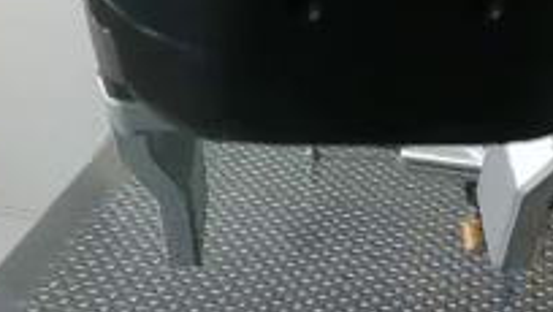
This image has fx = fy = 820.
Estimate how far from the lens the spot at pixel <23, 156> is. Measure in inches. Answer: 76.4 inches.
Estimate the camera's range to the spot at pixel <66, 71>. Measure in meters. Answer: 1.787 meters.
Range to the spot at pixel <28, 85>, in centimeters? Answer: 182.8 centimeters.
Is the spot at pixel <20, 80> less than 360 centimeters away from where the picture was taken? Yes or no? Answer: Yes.
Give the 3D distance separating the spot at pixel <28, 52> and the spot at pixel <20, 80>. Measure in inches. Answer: 3.0 inches.
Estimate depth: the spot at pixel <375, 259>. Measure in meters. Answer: 0.824 meters.
